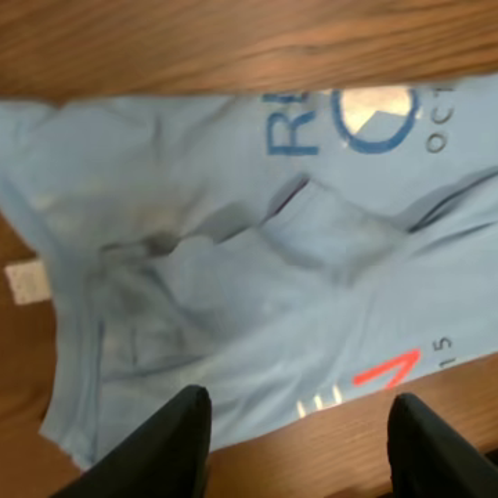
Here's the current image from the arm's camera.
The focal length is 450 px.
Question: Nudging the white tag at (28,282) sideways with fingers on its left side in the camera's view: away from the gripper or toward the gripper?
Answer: Toward the gripper.

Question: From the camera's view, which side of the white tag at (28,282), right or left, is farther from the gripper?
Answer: Left.

